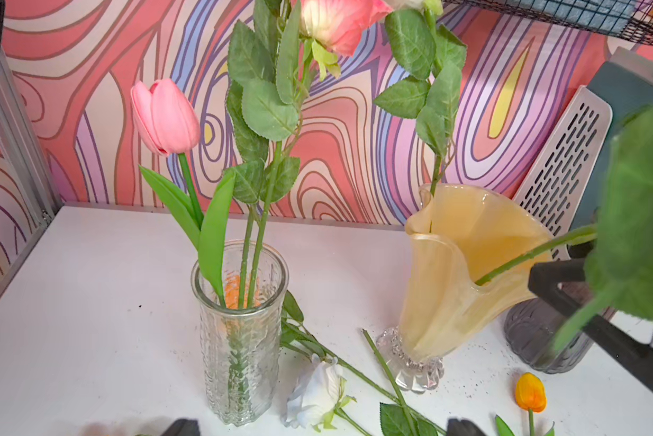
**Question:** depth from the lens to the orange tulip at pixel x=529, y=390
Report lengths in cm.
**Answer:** 44.8 cm

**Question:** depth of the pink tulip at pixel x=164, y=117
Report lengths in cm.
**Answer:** 21.2 cm

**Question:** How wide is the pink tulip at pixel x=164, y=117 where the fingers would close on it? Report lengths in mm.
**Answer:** 35 mm

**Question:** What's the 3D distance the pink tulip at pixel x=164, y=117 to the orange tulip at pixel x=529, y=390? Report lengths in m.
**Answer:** 0.495 m

